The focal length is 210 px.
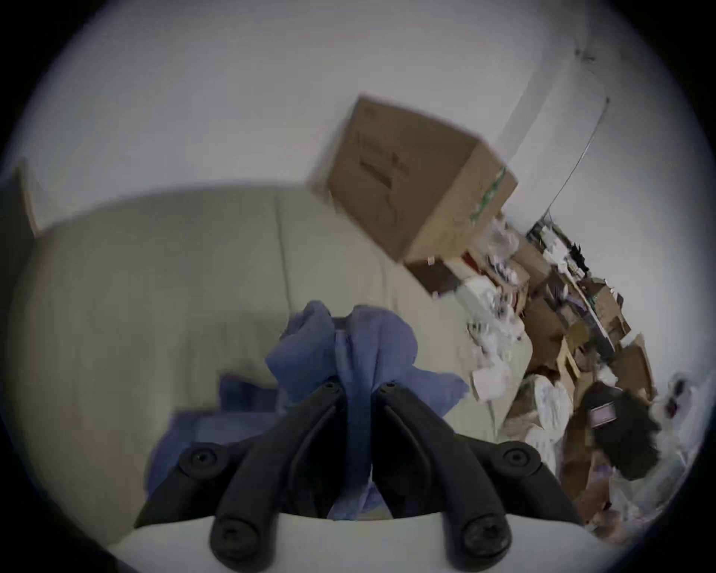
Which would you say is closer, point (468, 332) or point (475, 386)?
point (475, 386)

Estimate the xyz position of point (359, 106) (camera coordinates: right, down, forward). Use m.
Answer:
(0.006, -0.767, 0.687)

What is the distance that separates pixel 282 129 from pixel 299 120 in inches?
3.07

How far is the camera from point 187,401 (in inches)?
8.67

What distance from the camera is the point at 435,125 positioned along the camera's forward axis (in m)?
0.48

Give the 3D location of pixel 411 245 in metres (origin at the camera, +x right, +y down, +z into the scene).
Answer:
(0.168, -0.134, 0.655)

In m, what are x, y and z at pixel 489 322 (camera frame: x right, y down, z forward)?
(0.427, 0.114, 0.605)

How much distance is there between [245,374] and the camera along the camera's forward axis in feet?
0.96

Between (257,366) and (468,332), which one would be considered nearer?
(257,366)

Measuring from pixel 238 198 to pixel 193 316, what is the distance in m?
0.45

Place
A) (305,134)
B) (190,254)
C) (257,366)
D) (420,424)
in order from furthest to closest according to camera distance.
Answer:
(305,134) → (190,254) → (257,366) → (420,424)

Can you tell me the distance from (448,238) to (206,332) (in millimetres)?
791

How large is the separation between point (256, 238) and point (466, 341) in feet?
2.17

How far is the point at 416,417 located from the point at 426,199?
0.61 metres

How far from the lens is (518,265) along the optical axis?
1.19 m

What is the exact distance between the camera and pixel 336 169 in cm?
86.9

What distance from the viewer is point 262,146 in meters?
0.66

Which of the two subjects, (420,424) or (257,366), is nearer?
(420,424)

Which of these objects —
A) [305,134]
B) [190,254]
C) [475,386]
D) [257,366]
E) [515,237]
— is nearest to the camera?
[257,366]

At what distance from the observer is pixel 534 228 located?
1835 millimetres

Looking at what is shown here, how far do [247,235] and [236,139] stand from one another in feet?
1.50

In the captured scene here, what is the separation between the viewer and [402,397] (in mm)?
82

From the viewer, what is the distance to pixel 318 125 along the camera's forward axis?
0.71 m
